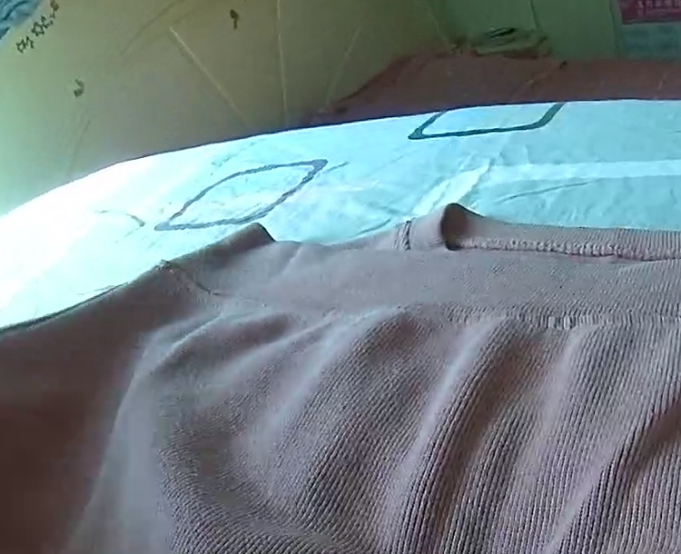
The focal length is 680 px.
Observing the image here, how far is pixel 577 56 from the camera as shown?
2335mm

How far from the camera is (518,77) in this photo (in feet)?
5.83

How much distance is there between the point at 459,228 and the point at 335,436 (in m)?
0.16

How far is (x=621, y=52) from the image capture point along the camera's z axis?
7.328 ft

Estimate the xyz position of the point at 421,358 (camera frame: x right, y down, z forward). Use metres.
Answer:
(0.027, 0.027, 0.226)

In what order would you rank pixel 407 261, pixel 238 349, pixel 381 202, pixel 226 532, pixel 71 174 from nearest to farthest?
1. pixel 226 532
2. pixel 238 349
3. pixel 407 261
4. pixel 381 202
5. pixel 71 174

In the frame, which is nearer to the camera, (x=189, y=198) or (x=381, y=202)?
(x=381, y=202)

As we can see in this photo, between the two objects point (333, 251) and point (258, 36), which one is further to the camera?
point (258, 36)

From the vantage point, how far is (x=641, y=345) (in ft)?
0.66

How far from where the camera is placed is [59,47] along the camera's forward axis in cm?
111.0

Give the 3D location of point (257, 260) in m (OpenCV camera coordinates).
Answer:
(-0.044, -0.010, 0.359)

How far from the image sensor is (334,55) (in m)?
1.80

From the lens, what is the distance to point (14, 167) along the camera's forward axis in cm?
104.9

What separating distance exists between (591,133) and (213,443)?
1.055 ft

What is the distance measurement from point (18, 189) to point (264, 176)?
2.346 ft

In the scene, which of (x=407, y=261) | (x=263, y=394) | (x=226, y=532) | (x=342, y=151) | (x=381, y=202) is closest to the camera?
(x=226, y=532)

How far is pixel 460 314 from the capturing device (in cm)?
25.2

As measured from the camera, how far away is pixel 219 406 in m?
0.24

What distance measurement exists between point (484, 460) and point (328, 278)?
0.16m

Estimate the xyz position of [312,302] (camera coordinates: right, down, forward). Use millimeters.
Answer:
(-12, 11, 300)

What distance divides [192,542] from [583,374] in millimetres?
122

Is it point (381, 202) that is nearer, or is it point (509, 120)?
point (381, 202)

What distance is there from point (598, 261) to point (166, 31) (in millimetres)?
1252
